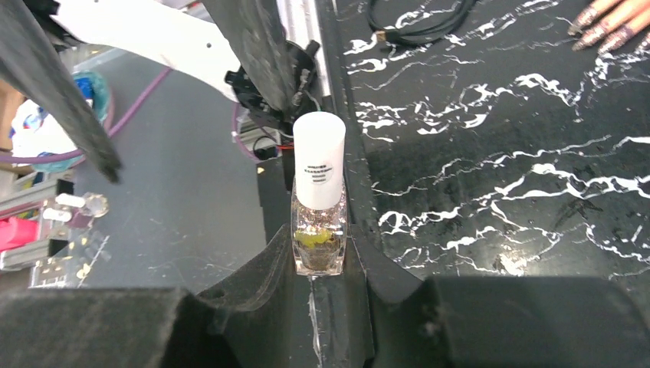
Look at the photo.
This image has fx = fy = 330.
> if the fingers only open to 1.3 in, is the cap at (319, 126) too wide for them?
No.
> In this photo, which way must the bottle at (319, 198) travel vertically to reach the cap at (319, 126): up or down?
Up.
